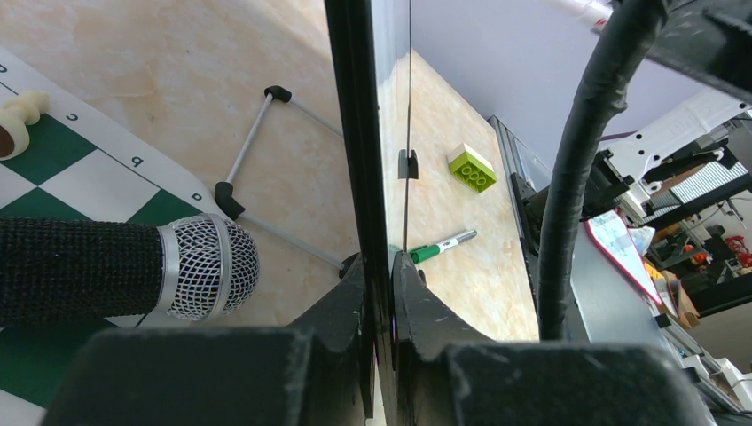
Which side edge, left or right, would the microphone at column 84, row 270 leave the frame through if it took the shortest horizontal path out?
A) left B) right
A
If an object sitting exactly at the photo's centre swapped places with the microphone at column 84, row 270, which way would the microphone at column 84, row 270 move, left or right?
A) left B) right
B
